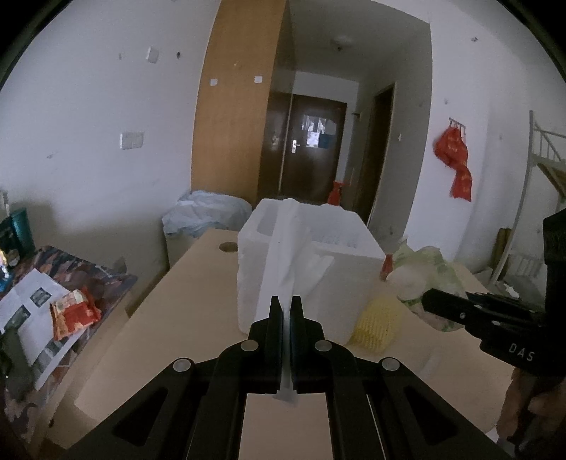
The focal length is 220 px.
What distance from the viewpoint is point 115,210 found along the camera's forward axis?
2.795 feet

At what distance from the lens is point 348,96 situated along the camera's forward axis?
323.9cm

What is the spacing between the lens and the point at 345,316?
10.69 inches

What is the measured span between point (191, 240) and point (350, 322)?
1272 mm

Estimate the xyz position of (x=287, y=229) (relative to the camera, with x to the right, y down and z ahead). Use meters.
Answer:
(0.002, -0.011, 0.141)

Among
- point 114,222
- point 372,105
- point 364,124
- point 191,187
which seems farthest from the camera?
point 364,124

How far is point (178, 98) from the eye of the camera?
1123mm

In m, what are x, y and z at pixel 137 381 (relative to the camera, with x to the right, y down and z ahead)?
(-0.186, 0.172, 0.189)

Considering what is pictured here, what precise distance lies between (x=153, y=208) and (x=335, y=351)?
1453mm

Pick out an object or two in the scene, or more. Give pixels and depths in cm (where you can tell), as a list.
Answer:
- snack bag (70, 311)
- green pack (425, 269): 15.2 cm
- white foam box (353, 247)
- white folded cloth (283, 262): 12.4 cm

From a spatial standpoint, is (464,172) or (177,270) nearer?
(177,270)

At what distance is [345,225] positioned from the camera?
374 mm

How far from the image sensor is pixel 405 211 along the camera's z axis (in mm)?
1635

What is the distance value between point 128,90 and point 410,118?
215.6cm

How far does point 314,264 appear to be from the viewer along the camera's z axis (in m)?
0.157

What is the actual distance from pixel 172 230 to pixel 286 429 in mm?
1368

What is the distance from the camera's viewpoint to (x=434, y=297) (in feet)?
0.444

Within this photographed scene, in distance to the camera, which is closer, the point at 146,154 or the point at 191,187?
the point at 146,154
